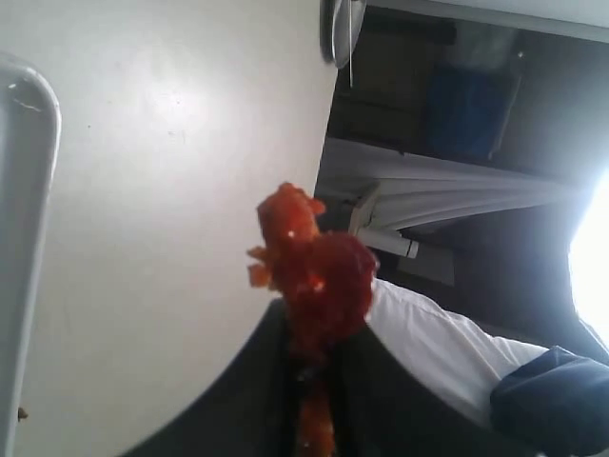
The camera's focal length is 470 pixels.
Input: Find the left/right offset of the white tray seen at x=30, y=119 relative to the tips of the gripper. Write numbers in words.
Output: Left: five inches
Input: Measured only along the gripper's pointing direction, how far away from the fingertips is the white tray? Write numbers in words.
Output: Four inches
